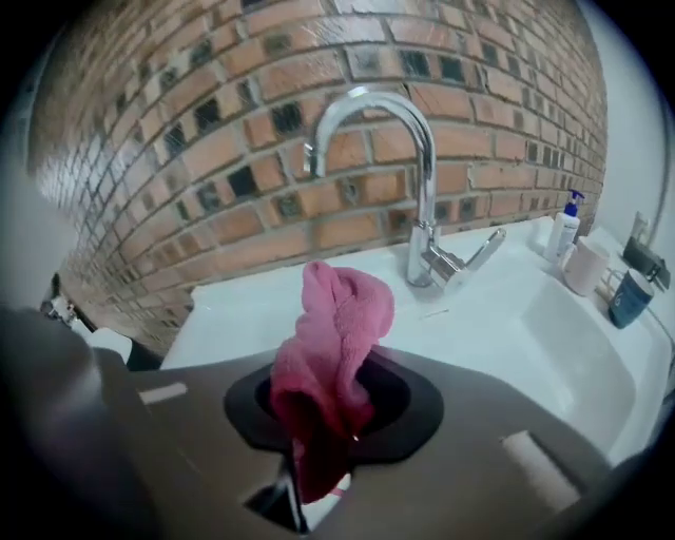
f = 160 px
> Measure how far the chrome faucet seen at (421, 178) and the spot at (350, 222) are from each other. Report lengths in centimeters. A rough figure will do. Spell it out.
thirteen centimetres
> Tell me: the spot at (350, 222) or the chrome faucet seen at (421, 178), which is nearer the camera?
the chrome faucet seen at (421, 178)
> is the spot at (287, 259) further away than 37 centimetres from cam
nope
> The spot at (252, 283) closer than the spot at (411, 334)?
nope
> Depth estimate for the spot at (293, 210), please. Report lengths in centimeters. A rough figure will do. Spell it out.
twenty-four centimetres
